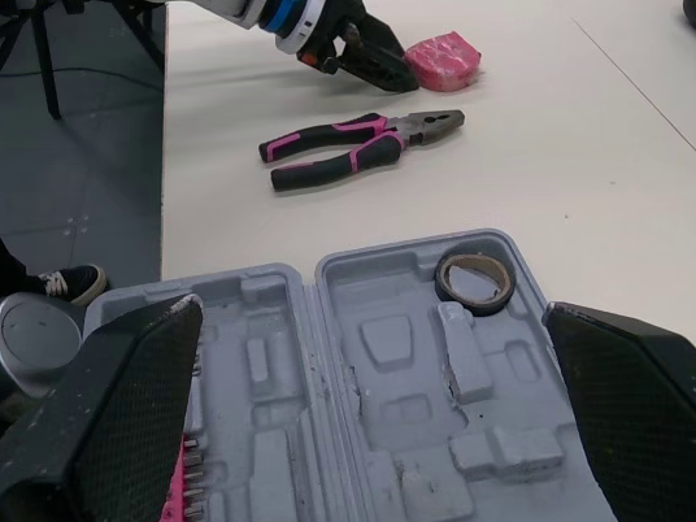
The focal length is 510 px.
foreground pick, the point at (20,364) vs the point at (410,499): the point at (410,499)
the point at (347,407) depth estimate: 24.3 cm
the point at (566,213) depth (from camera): 34.0 cm
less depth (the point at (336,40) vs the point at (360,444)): the point at (360,444)
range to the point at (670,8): 51.8 cm
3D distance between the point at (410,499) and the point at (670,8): 55.0 cm
